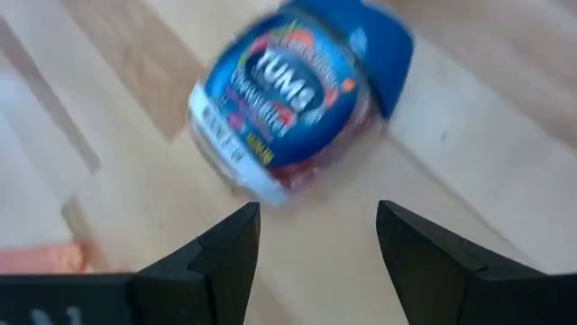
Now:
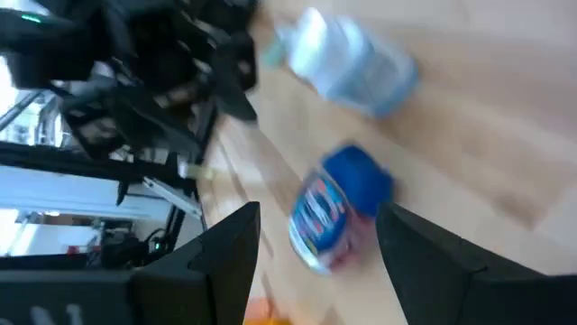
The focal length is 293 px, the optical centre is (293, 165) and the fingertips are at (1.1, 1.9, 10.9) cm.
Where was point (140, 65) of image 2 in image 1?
out of view
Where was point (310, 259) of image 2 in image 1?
[250, 171]
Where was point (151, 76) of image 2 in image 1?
out of view
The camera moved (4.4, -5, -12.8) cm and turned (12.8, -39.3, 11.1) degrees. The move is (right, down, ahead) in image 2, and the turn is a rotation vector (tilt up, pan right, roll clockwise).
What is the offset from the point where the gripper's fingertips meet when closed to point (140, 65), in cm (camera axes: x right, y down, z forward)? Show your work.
Match in image 1: out of view, so can't triangulate
Depth ≈ 25.2 cm
Right of the camera ≈ -13.3 cm
Down from the camera ≈ -8.7 cm
Offset = (right, down, depth) − fingertips = (-13.3, -8.7, 25.2) − (1.1, 1.9, 10.9) = (-14.4, -10.6, 14.3) cm
Between the fingers? no
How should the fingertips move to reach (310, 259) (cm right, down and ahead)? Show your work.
Match in image 1: (250, 171)
Lens distortion: small
With the camera's turn undone = (250, 171) rotated by (-12.8, 39.3, -11.1) degrees = (481, 234)
Parallax in x = 481 − 310 = 171 px
Pixels from centre = 481 − 293 = 188 px
Depth = (focal length × move right − pixels from centre × move ahead) / parallax = (293 × 4.4 − 188 × (-12.8)) / 171 = (1289.2 − (-2406.4)) / 171 = 3695.6 / 171 = 21.6 cm
Right of the camera = (x − centre x) × depth / focal length = (310 − 293) × 21.6 / 293 = 1.3 cm
Down from the camera = (y − centre y) × depth / focal length = (259 − 165) × 21.6 / 293 = 6.9 cm
Offset = (right, down, depth) − fingertips = (1.3, 6.9, 21.6) − (1.1, 1.9, 10.9) = (0.2, 5.0, 10.7) cm
Between the fingers? no
